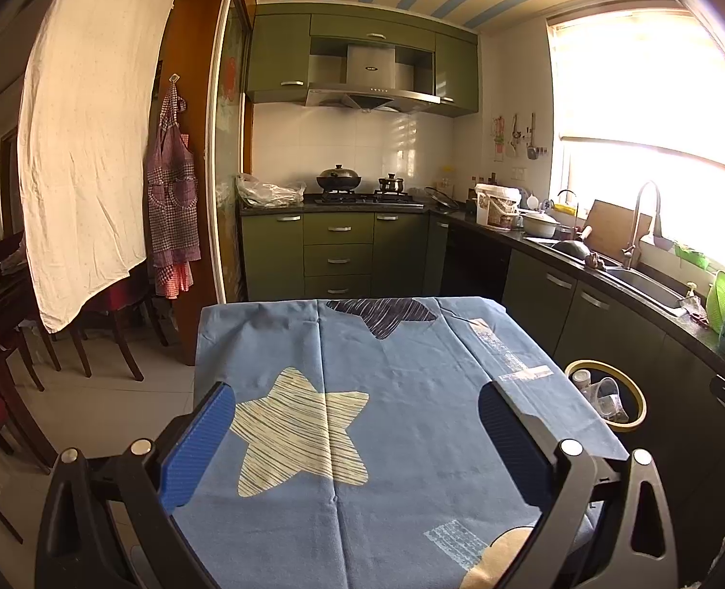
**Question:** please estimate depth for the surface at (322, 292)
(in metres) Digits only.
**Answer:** 2.05

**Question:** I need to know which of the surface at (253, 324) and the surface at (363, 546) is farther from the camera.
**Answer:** surface at (253, 324)

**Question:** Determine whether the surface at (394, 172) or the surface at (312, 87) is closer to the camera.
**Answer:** surface at (312, 87)

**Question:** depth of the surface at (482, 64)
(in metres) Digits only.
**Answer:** 1.69

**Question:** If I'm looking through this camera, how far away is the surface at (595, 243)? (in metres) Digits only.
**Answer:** 1.13

